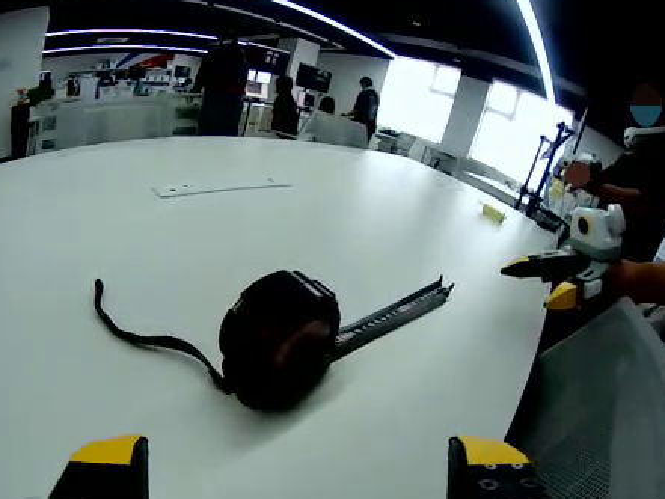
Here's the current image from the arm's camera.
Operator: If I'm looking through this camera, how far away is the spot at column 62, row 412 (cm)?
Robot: 13.5 centimeters
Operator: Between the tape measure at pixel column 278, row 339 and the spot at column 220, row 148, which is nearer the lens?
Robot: The tape measure at pixel column 278, row 339
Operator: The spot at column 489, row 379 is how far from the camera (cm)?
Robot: 28.9 centimeters
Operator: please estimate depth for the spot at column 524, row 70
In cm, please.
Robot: 420.9 centimeters
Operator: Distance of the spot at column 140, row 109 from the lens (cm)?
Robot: 93.2 centimeters
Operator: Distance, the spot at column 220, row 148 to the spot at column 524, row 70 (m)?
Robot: 5.780 meters
